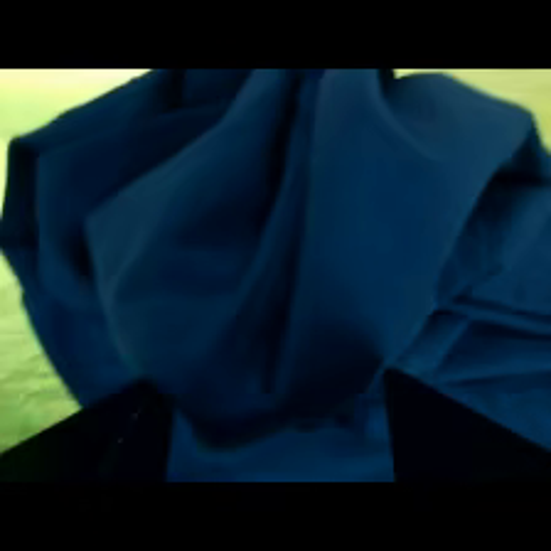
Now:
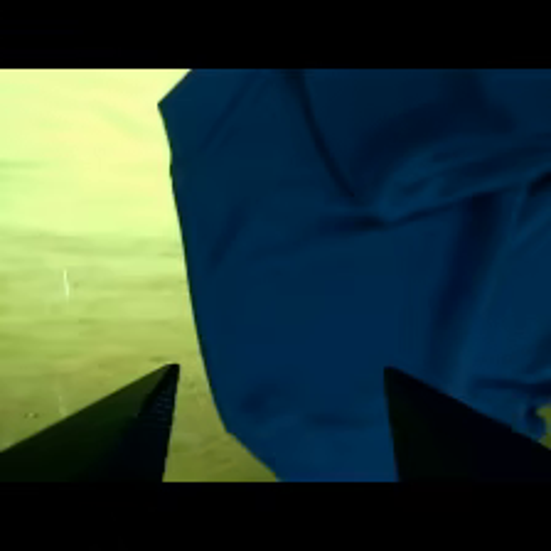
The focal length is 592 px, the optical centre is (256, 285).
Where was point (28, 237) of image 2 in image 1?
out of view
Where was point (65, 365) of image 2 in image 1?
out of view
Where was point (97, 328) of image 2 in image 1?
out of view
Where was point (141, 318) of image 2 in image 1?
out of view
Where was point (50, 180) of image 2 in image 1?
out of view
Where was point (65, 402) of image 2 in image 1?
out of view
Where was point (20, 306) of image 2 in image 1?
out of view
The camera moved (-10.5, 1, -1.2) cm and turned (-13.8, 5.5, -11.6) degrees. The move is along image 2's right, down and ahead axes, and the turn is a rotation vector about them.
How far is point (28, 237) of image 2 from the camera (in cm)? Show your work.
Same point in image 1: out of view, so can't triangulate
Estimated depth ~ 22.9 cm
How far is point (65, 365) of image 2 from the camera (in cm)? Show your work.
Same point in image 1: out of view, so can't triangulate
Estimated depth ~ 26.1 cm
